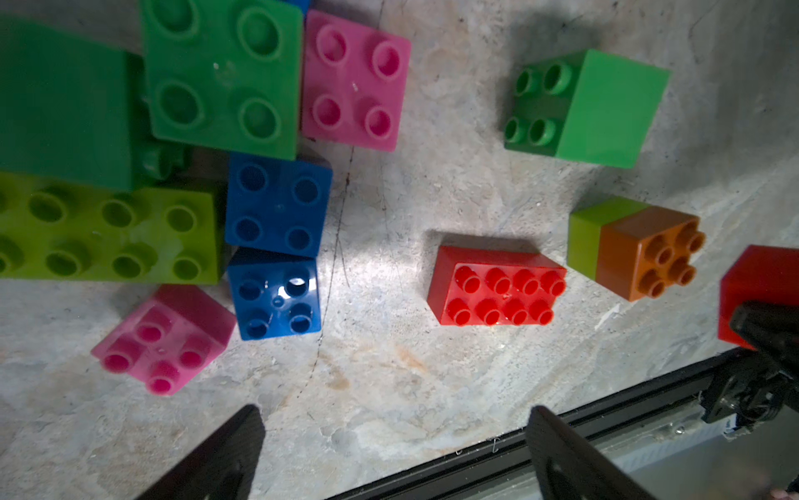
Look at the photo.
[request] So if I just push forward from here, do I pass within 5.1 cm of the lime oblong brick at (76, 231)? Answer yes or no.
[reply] no
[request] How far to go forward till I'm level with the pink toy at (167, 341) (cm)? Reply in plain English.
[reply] The forward distance from the fingertips along the gripper's pointing direction to the pink toy at (167, 341) is 1.8 cm.
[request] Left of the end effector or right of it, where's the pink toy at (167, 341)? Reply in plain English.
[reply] With respect to the fingers, the pink toy at (167, 341) is located on the left.
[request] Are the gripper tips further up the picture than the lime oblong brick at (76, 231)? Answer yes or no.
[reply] No.
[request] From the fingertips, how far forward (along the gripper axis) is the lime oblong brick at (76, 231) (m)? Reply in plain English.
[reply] Depth-wise, along the approach, the lime oblong brick at (76, 231) lies in front of the fingers by 0.015 m.
